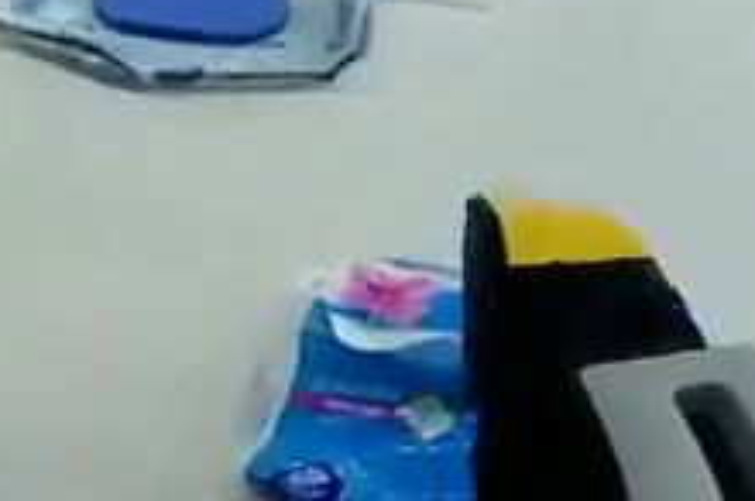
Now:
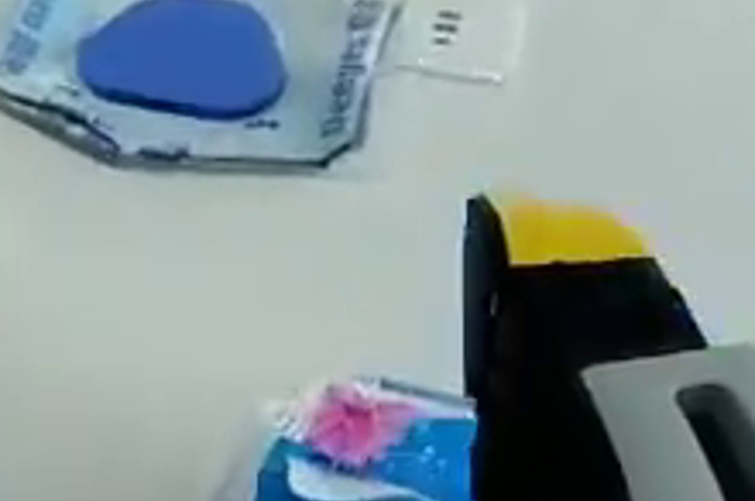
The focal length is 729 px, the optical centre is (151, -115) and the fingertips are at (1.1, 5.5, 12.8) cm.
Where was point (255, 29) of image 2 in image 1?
out of view
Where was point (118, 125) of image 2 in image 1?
[133, 53]
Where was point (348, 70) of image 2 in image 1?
out of view
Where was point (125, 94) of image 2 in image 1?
[137, 25]
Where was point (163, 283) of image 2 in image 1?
[184, 189]
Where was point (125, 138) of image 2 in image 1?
[140, 64]
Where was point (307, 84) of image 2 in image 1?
[309, 10]
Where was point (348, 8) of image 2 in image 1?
out of view
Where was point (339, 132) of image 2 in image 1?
[343, 46]
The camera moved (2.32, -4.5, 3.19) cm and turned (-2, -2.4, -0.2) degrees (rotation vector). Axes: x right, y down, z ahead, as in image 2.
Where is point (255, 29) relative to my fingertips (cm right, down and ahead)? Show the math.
In image 1: out of view, so can't triangulate
Depth by eye ≈ 38.0 cm
Right of the camera = (x - centre x) × depth / focal length = (255 - 151) × 38.0 / 729 = 5.4 cm
Down from the camera = (y - centre y) × depth / focal length = (29 - (-115)) × 38.0 / 729 = 7.5 cm
From the fingertips = (right, down, depth) - fingertips = (5.4, 7.5, 38.0) - (1.1, 5.5, 12.8) = (4.3, 2.0, 25.2) cm
Between the fingers? no
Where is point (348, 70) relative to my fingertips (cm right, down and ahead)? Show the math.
In image 1: out of view, so can't triangulate
Depth by eye ≈ 34.3 cm
Right of the camera ≈ 9.7 cm
Down from the camera ≈ 9.1 cm
From the fingertips = (right, down, depth) - fingertips = (9.7, 9.1, 34.3) - (1.1, 5.5, 12.8) = (8.6, 3.6, 21.5) cm
Between the fingers? no
